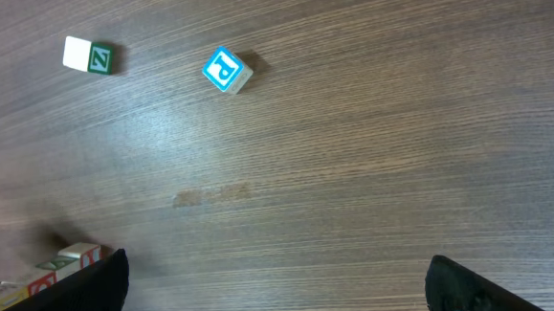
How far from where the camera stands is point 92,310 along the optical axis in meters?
0.08

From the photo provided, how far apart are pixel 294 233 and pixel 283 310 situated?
0.08 meters

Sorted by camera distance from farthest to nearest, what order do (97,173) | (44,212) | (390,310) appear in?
(44,212) > (97,173) > (390,310)

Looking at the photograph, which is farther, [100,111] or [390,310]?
[100,111]

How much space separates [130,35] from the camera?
1.063 ft

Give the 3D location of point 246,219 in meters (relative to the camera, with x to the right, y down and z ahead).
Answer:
(-0.031, 0.066, 0.317)

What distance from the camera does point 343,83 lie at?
281 millimetres

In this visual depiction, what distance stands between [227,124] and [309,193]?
0.348 feet

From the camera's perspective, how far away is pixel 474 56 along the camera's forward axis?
0.835 ft

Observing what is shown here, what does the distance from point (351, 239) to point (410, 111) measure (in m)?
0.13

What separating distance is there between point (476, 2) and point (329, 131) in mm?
157

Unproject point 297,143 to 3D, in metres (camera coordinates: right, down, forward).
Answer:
(0.019, -0.012, 0.297)

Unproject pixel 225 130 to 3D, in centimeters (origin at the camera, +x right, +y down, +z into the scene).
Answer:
(-5.2, -2.5, 31.2)

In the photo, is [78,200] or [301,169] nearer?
[301,169]

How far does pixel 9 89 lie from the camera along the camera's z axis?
36.9cm

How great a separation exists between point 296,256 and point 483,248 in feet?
0.55

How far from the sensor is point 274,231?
1.023 feet

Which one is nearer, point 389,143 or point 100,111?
point 389,143

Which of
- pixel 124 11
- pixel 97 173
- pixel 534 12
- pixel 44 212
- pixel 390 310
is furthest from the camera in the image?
pixel 44 212

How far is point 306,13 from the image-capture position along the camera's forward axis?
28.1 cm

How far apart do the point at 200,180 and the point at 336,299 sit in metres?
0.18

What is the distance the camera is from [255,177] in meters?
0.31

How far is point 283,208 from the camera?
1.007ft
